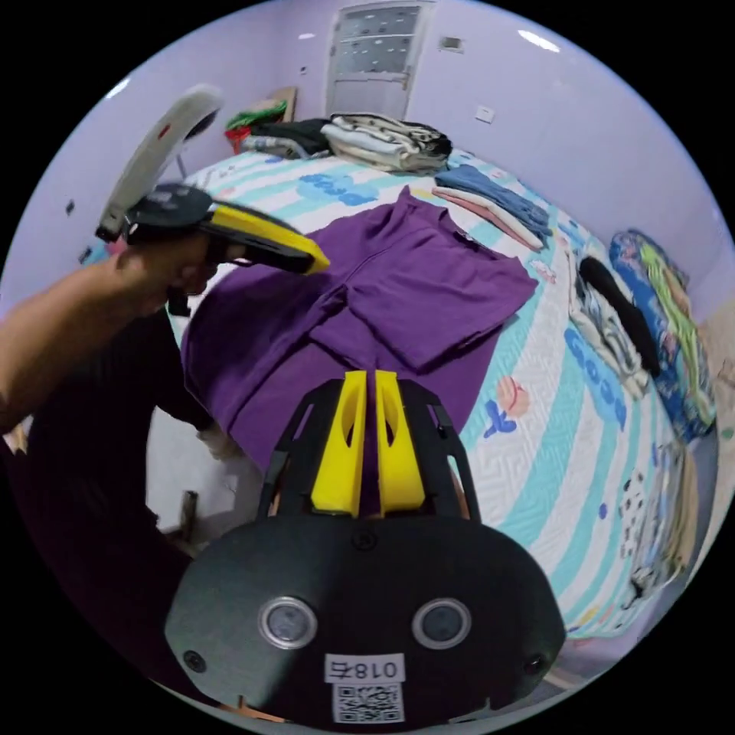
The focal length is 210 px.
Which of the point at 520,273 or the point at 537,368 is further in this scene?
the point at 520,273

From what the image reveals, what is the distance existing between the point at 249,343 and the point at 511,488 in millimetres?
303

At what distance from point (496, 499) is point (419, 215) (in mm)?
457

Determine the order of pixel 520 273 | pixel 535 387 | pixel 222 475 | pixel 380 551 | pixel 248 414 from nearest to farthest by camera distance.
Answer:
pixel 380 551
pixel 248 414
pixel 535 387
pixel 520 273
pixel 222 475

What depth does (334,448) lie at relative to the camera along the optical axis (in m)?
0.07

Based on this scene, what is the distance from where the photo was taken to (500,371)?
0.23 metres

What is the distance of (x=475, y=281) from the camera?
0.908 ft

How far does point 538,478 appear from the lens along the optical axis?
174mm

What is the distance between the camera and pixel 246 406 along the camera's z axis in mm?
185

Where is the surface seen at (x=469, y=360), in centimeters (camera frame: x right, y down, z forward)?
(10.8, -1.6, 22.0)

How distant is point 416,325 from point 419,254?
138 mm

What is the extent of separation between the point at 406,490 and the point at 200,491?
0.90m

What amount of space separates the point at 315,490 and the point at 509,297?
337 millimetres

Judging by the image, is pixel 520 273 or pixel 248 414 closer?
pixel 248 414

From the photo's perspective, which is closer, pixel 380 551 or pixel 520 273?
pixel 380 551

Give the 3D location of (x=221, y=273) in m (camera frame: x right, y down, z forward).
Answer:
(-0.205, -0.139, 0.236)

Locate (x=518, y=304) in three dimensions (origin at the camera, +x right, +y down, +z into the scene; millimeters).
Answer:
(211, -100, 255)

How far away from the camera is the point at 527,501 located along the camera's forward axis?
0.16m

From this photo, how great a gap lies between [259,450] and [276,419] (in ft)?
0.11

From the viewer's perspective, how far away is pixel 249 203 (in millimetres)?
313

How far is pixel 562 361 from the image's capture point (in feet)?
0.82

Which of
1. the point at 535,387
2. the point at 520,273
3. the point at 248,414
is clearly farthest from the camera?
the point at 520,273

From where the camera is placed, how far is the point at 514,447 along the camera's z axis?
0.618 feet
